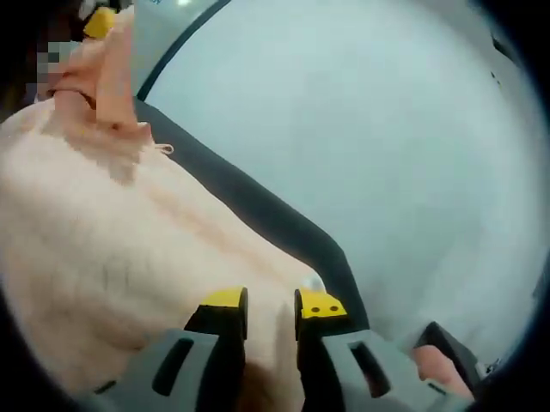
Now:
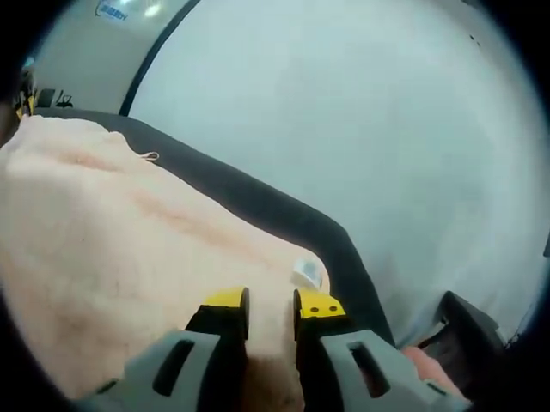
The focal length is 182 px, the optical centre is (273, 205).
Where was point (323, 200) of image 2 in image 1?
[324, 217]
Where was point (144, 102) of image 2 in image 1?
[163, 91]
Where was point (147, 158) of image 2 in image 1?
[161, 150]
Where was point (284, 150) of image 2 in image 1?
[294, 163]
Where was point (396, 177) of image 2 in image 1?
[398, 204]
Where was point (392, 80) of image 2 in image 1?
[408, 109]
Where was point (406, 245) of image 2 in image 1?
[399, 270]
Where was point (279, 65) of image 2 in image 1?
[302, 78]
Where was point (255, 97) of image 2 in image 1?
[274, 106]
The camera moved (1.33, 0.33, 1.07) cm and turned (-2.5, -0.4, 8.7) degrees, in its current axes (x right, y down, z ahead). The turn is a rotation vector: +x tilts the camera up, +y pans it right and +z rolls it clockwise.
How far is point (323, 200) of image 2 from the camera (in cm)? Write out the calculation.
Same point in image 1: (324, 217)
Lens distortion: small
Without the rotation = (324, 217) rotated by (2.5, 0.4, -8.7) degrees = (326, 201)
Shift in x = 326 − 323 = 3 px, too small to triangulate
Depth by eye ≈ 55.2 cm
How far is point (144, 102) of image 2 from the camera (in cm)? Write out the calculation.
Same point in image 1: (163, 91)
Lens distortion: too large to triangulate
Depth by eye ≈ 65.5 cm
